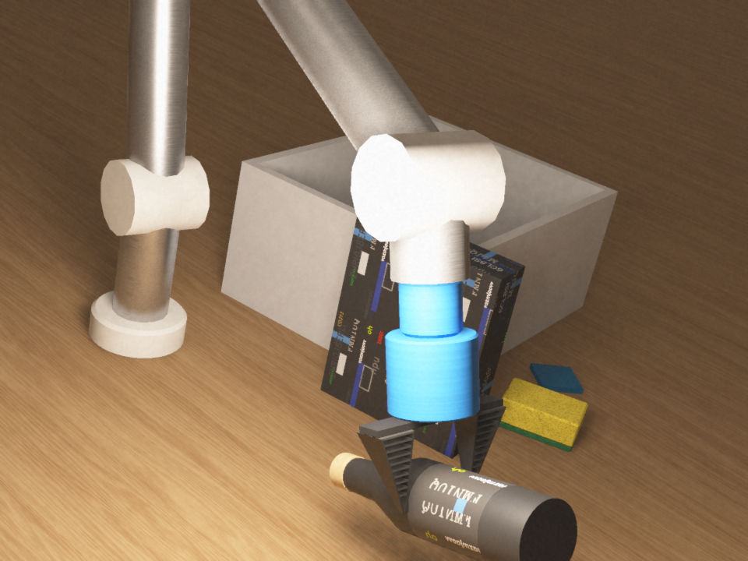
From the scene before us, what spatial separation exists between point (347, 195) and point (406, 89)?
0.654m

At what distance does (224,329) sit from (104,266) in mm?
190

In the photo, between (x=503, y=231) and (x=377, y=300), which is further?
(x=503, y=231)

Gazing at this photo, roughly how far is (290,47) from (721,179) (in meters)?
1.508

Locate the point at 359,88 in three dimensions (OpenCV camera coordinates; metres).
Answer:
(-0.011, -0.145, 0.884)

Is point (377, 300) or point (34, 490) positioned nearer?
point (34, 490)

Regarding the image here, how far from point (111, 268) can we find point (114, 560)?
0.533m

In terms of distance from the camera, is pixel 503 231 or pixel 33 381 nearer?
pixel 33 381

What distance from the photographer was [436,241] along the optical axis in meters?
0.846

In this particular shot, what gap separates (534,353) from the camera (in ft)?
4.719

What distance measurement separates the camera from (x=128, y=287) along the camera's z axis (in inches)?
48.28

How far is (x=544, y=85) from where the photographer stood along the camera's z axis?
104.21 inches

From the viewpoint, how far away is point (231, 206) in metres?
1.660

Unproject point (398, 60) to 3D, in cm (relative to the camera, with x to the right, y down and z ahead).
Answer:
(5.4, -48.5, 258.6)

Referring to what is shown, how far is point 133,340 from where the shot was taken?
1.225m

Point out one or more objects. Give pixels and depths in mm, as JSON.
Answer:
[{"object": "tile", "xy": [556, 378], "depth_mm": 1377}]

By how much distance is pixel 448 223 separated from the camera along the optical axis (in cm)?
84.6

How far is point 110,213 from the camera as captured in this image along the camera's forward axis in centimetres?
120.2
